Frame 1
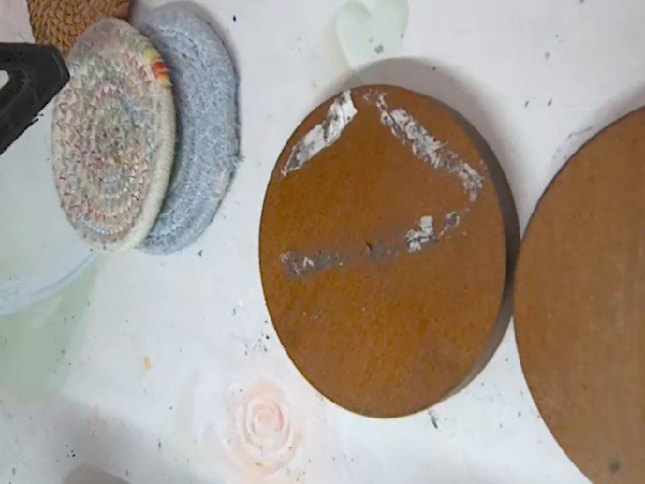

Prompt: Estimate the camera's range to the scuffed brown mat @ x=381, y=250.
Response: About 218 mm from the camera.

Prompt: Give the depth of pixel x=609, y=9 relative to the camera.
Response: Roughly 174 mm.

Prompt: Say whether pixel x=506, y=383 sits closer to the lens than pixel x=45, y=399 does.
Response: yes

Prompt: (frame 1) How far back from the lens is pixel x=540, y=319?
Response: I'd estimate 180 mm.

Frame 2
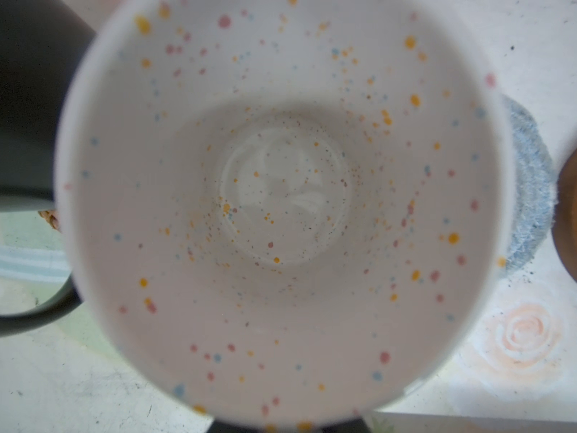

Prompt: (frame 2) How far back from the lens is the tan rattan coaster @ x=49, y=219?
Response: Depth: 143 mm.

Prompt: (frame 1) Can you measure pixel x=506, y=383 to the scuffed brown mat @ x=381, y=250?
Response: My estimate is 59 mm.

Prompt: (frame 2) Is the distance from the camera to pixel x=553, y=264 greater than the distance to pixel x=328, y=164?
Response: yes

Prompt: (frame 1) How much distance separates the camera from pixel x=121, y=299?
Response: Its depth is about 349 mm.

